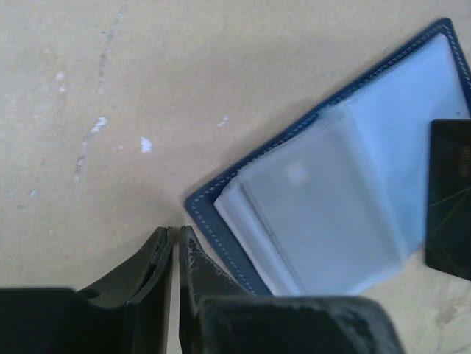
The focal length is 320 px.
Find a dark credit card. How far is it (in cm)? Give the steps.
Position in the image: (464, 199)
Opposite edges: (462, 119), (462, 277)
Apparent span = 277 - 119 = 158 px
True span ≈ 8.1 cm
Depth = focal length * true span / apparent span = 320 * 8.1 / 158 = 16.4 cm
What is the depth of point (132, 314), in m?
0.051
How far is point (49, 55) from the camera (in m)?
0.127
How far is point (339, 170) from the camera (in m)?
0.149
